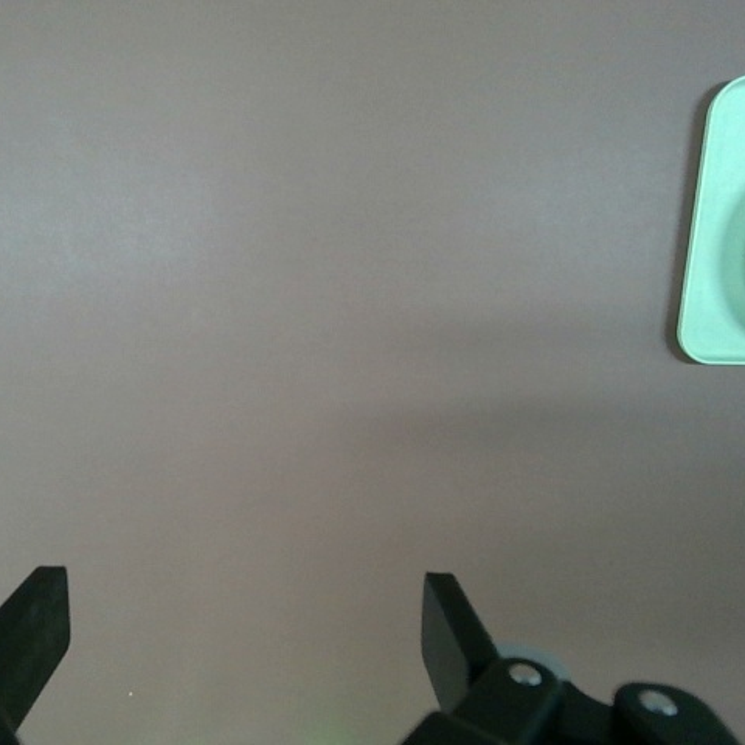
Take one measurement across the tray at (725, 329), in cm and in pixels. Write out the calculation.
True span ≈ 26.1 cm
Edge pixels: (727, 86), (727, 363)
Span in the image = 363 - 86 = 277 px
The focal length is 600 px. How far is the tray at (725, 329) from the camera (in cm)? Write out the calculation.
Distance = focal length × true span / span in the image = 600 × 26.1 / 277 = 56.5 cm
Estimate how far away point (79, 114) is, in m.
0.561
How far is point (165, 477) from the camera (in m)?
0.620
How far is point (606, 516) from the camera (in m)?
0.624
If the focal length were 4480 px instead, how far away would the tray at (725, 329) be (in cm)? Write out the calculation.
Distance = focal length × true span / span in the image = 4480 × 26.1 / 277 = 422.1 cm
